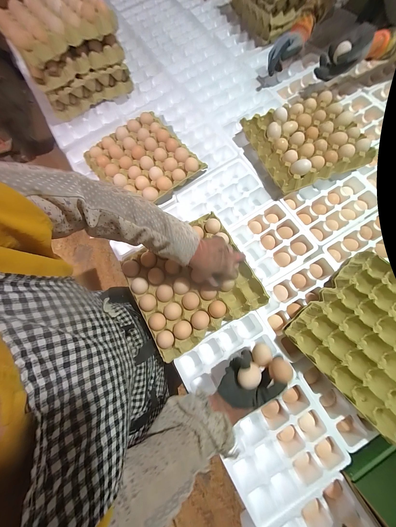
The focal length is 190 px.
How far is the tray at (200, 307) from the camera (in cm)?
47.7
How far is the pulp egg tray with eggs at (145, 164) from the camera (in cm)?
58.3
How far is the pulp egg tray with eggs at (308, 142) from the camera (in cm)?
56.6
